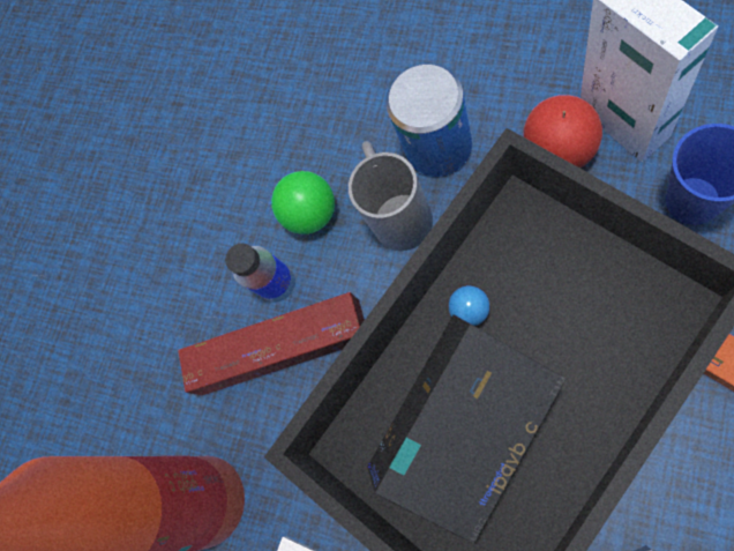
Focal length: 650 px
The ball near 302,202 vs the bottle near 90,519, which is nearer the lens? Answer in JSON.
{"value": "bottle"}
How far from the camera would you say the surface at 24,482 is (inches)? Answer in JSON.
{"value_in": 17.0}
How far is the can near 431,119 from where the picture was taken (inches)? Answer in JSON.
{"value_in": 23.5}
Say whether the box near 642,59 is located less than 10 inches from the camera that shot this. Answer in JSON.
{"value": false}
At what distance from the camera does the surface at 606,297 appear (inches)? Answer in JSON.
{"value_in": 24.5}
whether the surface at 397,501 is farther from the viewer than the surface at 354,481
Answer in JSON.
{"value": false}
